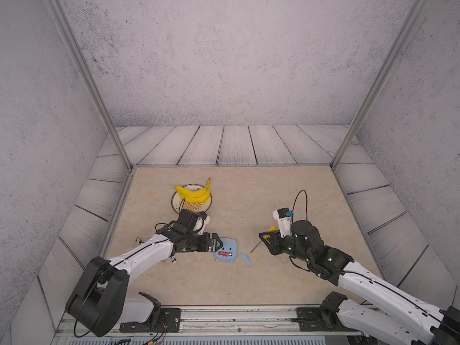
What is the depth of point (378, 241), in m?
0.937
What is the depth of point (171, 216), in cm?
102.6
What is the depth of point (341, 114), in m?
1.033
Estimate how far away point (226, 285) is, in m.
0.825
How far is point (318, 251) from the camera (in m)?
0.598
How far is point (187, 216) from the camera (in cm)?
69.5
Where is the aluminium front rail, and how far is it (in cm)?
(283, 322), 75.0 cm
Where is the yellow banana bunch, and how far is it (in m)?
(197, 196), 1.041 m
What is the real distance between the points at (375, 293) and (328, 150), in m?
0.871
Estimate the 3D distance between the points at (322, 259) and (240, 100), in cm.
72.8
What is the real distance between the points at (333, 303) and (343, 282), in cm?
17.9
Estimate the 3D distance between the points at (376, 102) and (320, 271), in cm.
80.7
